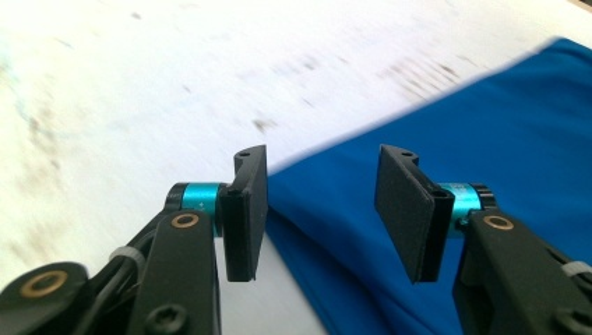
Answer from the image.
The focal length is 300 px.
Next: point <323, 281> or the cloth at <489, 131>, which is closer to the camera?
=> The nearer one is point <323, 281>.
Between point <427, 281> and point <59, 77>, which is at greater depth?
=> Probably point <59, 77>.
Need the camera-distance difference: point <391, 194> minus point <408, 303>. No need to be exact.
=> Estimated -4 centimeters.
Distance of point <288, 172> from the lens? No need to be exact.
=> About 18 centimeters from the camera.
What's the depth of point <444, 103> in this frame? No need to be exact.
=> 23 centimeters or so.
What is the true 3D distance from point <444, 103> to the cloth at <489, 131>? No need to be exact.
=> About 4 centimeters.
